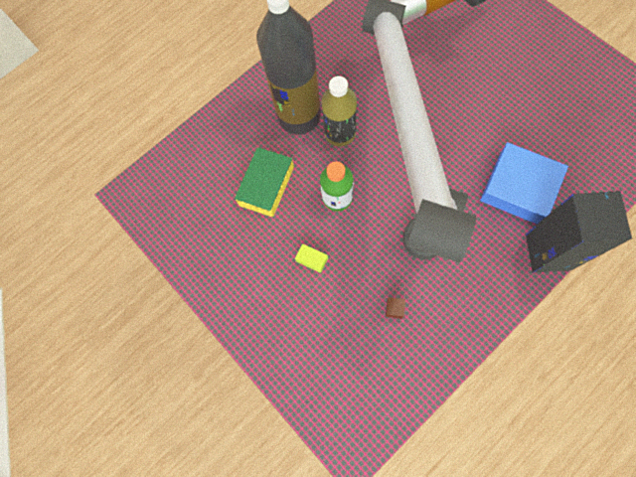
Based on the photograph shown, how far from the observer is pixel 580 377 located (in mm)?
1593

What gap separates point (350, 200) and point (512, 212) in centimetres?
29.4

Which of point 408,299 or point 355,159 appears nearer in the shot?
point 408,299

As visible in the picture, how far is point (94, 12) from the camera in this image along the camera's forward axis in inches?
84.77

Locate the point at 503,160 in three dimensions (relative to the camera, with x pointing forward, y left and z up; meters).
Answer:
(0.879, -0.333, 0.140)

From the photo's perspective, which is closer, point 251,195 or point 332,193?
point 332,193

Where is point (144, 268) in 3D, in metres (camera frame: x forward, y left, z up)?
(1.794, 0.637, -0.111)

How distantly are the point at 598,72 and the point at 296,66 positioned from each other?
0.62 metres

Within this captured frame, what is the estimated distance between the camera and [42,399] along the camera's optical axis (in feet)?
5.51

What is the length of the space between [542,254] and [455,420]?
0.95 metres

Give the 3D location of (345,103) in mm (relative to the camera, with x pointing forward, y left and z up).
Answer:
(832, -47, 229)

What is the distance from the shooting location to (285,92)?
2.723 ft

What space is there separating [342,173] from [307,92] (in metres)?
0.16

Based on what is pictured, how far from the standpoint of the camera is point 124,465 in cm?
160.1

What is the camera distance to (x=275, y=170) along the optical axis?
0.91 m

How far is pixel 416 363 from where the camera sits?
0.83 m

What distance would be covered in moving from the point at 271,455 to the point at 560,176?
123.0cm

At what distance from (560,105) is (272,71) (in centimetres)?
56.9

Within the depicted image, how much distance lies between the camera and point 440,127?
951mm

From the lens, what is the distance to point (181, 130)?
985mm
